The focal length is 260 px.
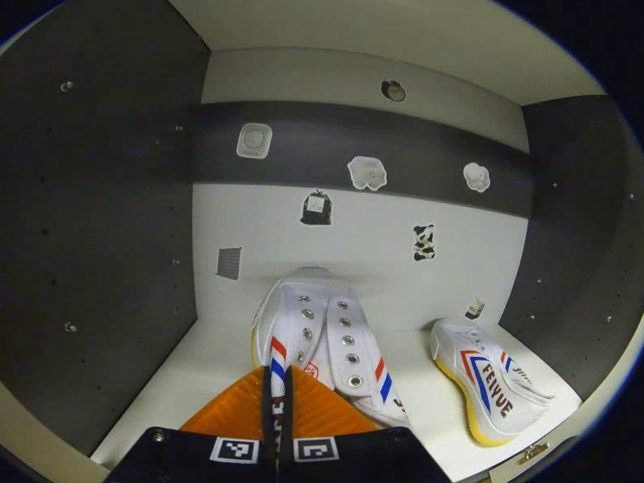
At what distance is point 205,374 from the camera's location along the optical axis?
203 millimetres

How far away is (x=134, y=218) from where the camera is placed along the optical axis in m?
0.152

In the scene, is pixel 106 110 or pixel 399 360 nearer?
pixel 106 110

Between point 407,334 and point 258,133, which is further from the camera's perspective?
point 407,334

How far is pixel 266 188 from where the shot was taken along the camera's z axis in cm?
26.3

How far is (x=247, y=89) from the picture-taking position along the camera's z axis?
0.753 ft

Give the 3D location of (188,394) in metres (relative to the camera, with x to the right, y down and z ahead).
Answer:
(-0.112, 0.154, 0.167)

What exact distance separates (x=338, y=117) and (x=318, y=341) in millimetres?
246

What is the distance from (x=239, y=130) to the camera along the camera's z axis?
0.792ft

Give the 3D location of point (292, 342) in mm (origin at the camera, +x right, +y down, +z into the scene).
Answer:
(-16, 70, 145)

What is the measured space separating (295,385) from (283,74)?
12.54 inches

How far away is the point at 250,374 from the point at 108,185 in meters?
0.155

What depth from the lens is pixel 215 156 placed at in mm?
245

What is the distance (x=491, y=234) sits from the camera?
1.034 feet

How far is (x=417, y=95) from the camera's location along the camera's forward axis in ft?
0.834

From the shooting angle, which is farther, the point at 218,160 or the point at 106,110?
the point at 218,160

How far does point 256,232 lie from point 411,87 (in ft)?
0.912

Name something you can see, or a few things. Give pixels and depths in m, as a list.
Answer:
- white shoe (319, 326): 0.165 m
- white shelf (214, 358): 0.234 m
